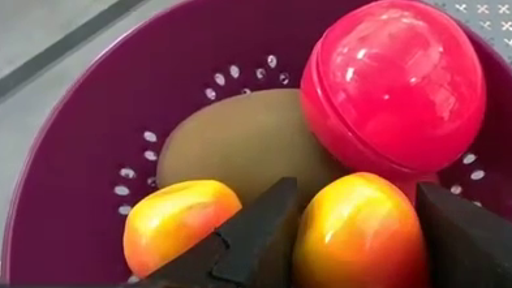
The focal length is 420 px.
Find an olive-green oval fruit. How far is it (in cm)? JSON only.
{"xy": [240, 146], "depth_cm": 13.1}
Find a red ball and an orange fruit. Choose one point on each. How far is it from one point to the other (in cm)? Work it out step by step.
Red ball: pixel (394, 81), depth ~ 11.0 cm
Orange fruit: pixel (180, 227), depth ~ 10.4 cm
Difference in the image plane ~ 6.5 cm
Depth difference = 11.0 - 10.4 = 0.6 cm
Distance = sqrt(difference in the image plane**2 + depth difference**2) = sqrt(6.5**2 + 0.6**2) = 6.5 cm
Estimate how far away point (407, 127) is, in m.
0.110
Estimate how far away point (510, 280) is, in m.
0.063
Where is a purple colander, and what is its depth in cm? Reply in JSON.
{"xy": [81, 185], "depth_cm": 13.4}
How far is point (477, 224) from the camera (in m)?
0.079
